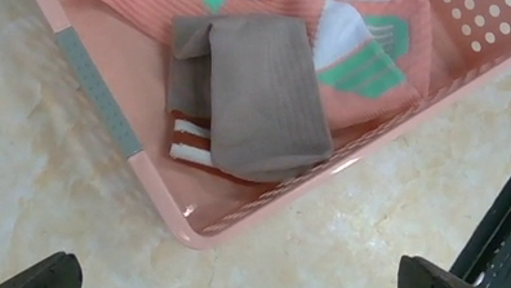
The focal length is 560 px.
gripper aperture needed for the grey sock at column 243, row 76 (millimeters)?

Approximately 101 millimeters.

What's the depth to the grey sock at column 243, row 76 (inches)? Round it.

About 14 inches from the camera.

